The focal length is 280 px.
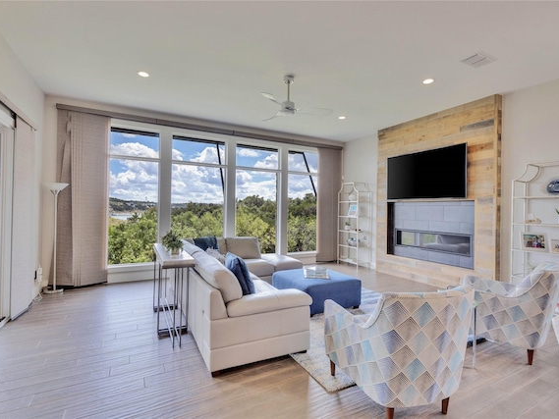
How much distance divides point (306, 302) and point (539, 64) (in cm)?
387

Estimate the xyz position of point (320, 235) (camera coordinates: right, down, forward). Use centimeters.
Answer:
(102, 65, 698)

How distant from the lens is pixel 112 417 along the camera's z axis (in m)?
1.80

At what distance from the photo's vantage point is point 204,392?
2.05 m

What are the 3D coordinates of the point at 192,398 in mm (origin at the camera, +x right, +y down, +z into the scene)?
(-612, 1330, 1984)

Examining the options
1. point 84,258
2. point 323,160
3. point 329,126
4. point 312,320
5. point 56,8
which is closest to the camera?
point 56,8

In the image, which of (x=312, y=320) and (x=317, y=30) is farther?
(x=312, y=320)

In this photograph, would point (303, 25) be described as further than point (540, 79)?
No

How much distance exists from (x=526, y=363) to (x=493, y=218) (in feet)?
8.06

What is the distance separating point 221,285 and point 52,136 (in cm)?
425

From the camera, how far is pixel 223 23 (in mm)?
2650

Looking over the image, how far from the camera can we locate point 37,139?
13.5 ft

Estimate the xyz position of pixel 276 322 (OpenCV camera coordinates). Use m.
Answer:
(-0.02, 0.97, 2.42)

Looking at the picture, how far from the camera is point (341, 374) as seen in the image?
2.28 meters

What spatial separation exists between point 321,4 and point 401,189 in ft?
13.6

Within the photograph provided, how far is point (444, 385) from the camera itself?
1713mm

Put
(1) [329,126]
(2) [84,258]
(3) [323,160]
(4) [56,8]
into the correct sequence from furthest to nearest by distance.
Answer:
(3) [323,160], (1) [329,126], (2) [84,258], (4) [56,8]

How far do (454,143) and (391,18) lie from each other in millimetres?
3105

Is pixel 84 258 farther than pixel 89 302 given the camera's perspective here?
Yes

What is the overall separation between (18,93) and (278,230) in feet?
16.0

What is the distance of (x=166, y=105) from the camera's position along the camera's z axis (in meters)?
4.79

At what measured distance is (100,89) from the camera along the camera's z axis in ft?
13.7

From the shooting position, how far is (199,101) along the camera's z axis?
4.59 meters
